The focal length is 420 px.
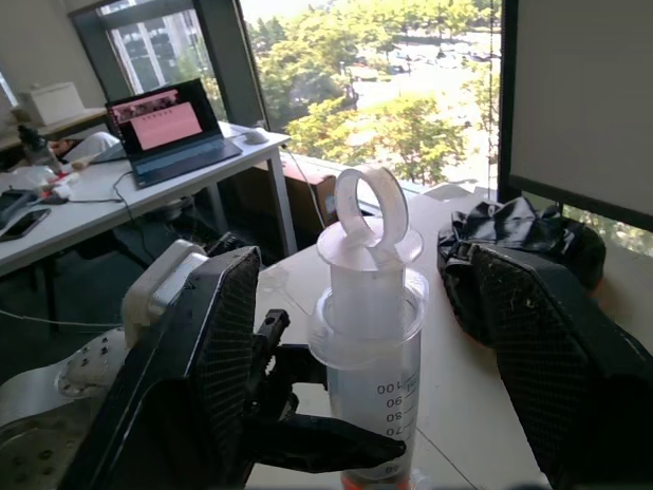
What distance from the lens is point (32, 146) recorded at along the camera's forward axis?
1.28 m

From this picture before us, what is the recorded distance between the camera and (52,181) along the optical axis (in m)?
1.20

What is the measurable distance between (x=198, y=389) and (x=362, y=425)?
150mm

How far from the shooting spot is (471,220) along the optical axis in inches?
22.73

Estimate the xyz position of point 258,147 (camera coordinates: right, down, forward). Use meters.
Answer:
(-0.188, -0.268, 1.153)

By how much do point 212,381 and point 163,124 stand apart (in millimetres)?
1233

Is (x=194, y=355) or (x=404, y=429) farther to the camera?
(x=404, y=429)

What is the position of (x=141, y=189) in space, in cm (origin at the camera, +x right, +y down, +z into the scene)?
(-47.4, -14.2, 106.5)

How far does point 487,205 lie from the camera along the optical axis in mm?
615

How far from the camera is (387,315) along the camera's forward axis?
6.39 inches

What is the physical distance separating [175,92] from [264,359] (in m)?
1.12

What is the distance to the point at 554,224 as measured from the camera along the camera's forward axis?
53.5 centimetres

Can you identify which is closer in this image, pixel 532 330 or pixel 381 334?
pixel 532 330

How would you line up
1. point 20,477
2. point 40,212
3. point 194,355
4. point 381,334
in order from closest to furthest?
point 194,355, point 381,334, point 20,477, point 40,212

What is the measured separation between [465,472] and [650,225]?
36.4 cm

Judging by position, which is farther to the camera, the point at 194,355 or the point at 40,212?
the point at 40,212

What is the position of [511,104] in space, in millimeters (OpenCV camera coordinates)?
(260, -198, 593)

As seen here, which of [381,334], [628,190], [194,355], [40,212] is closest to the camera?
[194,355]

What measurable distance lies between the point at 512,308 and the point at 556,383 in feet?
0.06

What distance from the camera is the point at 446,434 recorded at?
39.6 cm

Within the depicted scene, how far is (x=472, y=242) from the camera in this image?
1.780 ft

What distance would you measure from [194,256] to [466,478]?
31.0cm

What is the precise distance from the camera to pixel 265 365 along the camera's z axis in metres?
0.21
